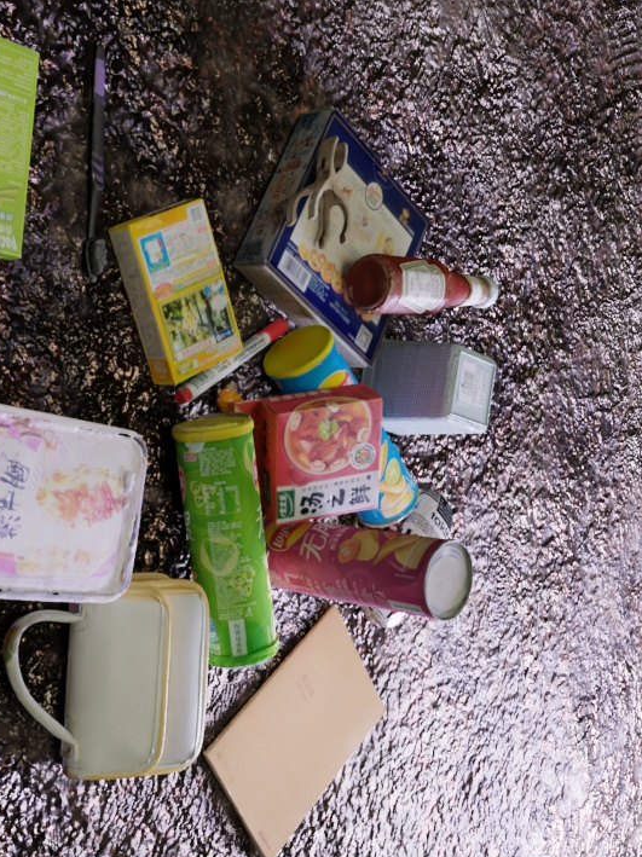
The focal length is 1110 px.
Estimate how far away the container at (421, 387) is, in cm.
113.7
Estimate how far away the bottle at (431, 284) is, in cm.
109.9
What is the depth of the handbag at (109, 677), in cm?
89.4
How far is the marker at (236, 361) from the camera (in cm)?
100.2
